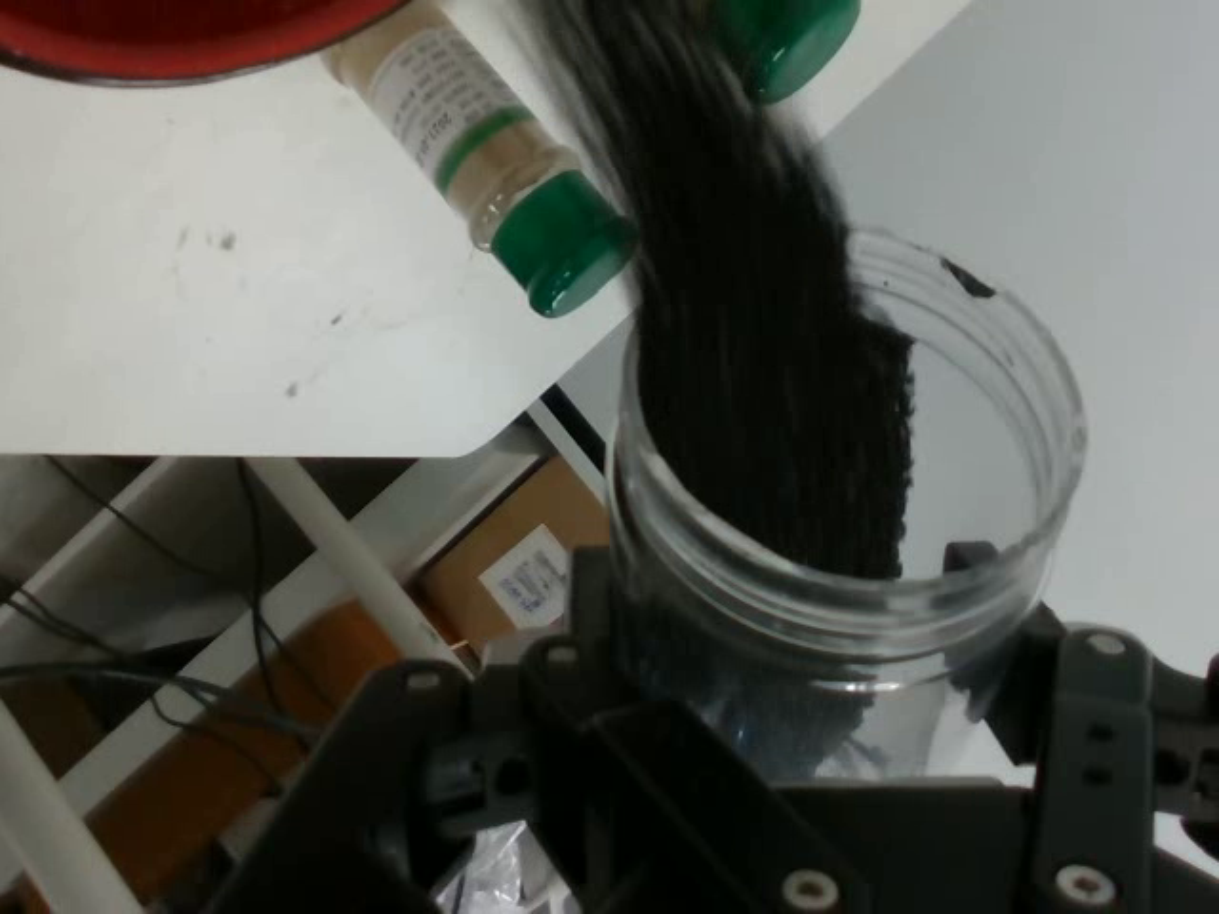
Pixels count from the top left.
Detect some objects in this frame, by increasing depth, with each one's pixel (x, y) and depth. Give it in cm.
1. red bowl: [88, 40], 19.2 cm
2. spice bottle: [524, 198], 30.5 cm
3. brown cardboard box: [507, 574], 124.2 cm

